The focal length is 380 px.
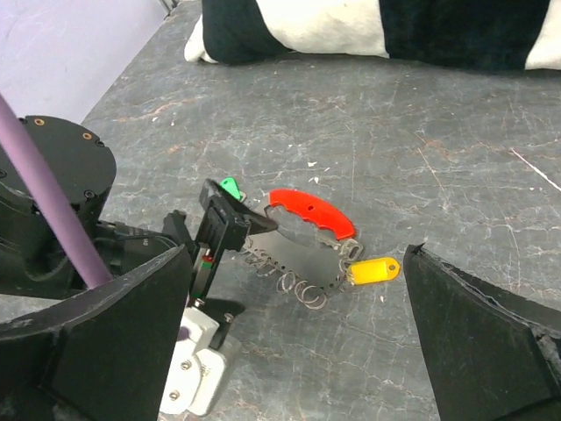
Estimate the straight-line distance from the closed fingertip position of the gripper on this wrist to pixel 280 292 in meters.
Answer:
0.24

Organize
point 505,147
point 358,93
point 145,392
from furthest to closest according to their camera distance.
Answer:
point 358,93
point 505,147
point 145,392

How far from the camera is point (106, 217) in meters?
0.54

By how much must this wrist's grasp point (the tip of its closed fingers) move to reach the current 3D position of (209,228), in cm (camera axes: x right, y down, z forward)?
(-5.6, -0.5, 11.8)

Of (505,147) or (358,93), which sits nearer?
(505,147)

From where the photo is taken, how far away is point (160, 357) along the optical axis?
12.0 centimetres

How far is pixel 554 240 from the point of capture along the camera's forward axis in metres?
0.30

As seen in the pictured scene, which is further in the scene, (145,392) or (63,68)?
(63,68)

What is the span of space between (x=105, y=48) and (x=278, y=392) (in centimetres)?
77.4

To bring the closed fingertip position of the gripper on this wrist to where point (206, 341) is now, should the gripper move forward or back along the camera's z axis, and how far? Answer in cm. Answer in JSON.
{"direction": "forward", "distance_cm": 5.0}

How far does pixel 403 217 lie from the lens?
0.37m

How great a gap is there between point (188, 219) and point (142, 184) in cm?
11.9

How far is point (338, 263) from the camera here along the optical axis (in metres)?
0.37

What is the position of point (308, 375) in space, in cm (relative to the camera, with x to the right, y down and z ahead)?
(2.4, 14.3, 32.5)

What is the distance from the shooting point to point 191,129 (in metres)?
0.57

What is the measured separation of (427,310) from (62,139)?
0.19 m

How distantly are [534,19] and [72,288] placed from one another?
431 mm

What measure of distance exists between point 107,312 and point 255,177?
388mm

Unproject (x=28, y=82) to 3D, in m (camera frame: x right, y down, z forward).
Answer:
(-0.455, -0.231, 0.707)

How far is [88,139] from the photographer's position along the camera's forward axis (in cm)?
20.3

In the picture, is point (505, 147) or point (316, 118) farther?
point (316, 118)

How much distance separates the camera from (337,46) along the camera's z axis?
0.47m

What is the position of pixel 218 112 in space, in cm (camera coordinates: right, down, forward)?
(-9.1, -14.5, 56.9)

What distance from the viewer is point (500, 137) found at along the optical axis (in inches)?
14.54

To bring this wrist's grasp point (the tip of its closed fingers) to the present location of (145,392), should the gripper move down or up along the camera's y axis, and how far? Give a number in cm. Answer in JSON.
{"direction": "down", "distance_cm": 3.4}

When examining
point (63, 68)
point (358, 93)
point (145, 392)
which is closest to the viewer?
point (145, 392)

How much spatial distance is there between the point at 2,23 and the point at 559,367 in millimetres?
856
